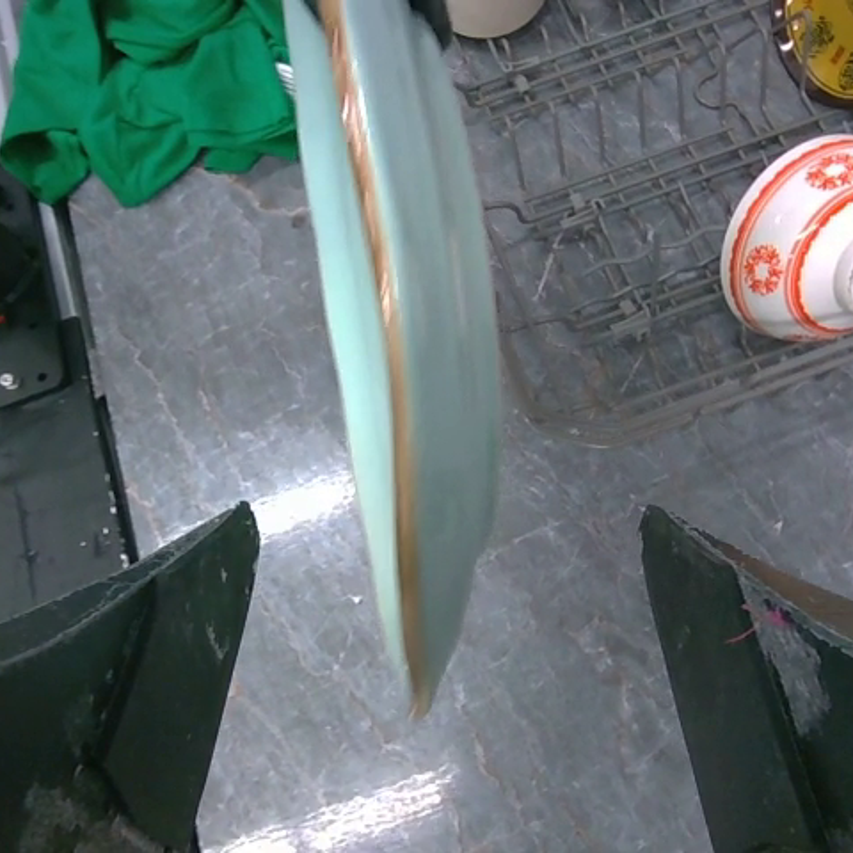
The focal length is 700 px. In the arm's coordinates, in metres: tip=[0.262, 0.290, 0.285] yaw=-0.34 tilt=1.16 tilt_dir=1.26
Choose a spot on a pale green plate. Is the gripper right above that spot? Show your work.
Pale green plate: at (438, 347)
Spot straight below the gripper: (448, 525)
Gap right in the image ≈ 0.004 m
Gap up in the image ≈ 0.014 m
Image right, in the arm's axes = (cos(yaw), sin(yaw)) = (cos(-0.34), sin(-0.34)) = (0.943, -0.333)
Image up, in the arm's axes = (-sin(yaw), cos(yaw)) = (0.333, 0.943)
Move = gap right × image right + gap up × image up = 0.004 × (0.943, -0.333) + 0.014 × (0.333, 0.943) = (0.008, 0.012) m
New position = tip + move = (0.262, 0.290) + (0.008, 0.012) = (0.270, 0.302) m
Distance to move = √(0.008² + 0.012²) = 0.014 m
Lined up (within 0.02 m)? 0.014 < 0.02, so yes
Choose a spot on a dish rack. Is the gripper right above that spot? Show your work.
Dish rack: at (628, 119)
Spot straight below the gripper: (448, 525)
Gap right in the image ≈ 0.106 m
Gap up in the image ≈ 0.320 m
Image right, in the arm's axes = (cos(yaw), sin(yaw)) = (cos(-0.34), sin(-0.34)) = (0.943, -0.333)
Image up, in the arm's axes = (-sin(yaw), cos(yaw)) = (0.333, 0.943)
Move = gap right × image right + gap up × image up = 0.106 × (0.943, -0.333) + 0.320 × (0.333, 0.943) = (0.207, 0.266) m
New position = tip + move = (0.262, 0.290) + (0.207, 0.266) = (0.469, 0.556) m
Distance to move = √(0.207² + 0.266²) = 0.337 m
Lined up (within 0.02 m)? 0.337 ≥ 0.02, so no
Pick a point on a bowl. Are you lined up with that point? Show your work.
Bowl: at (829, 247)
Spot straight below the gripper: (448, 525)
Gap right in the image ≈ 0.177 m
Gap up in the image ≈ 0.159 m
Image right, in the arm's axes = (cos(yaw), sin(yaw)) = (cos(-0.34), sin(-0.34)) = (0.943, -0.333)
Image up, in the arm's axes = (-sin(yaw), cos(yaw)) = (0.333, 0.943)
Move = gap right × image right + gap up × image up = 0.177 × (0.943, -0.333) + 0.159 × (0.333, 0.943) = (0.220, 0.091) m
New position = tip + move = (0.262, 0.290) + (0.220, 0.091) = (0.482, 0.381) m
Distance to move = √(0.220² + 0.091²) = 0.238 m
Lined up (within 0.02 m)? 0.238 ≥ 0.02, so no
